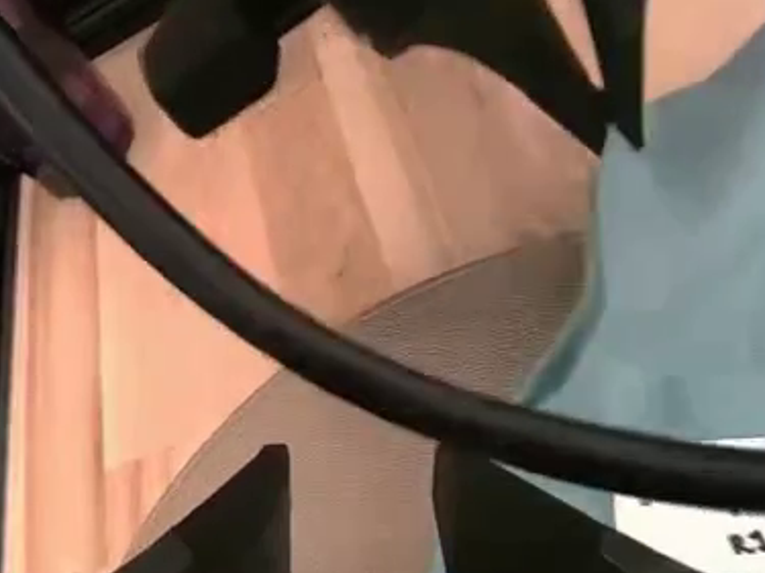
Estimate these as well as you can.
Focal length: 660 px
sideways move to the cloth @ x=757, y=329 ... right by 11.3 centimeters
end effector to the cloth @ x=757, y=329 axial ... 7.3 centimeters
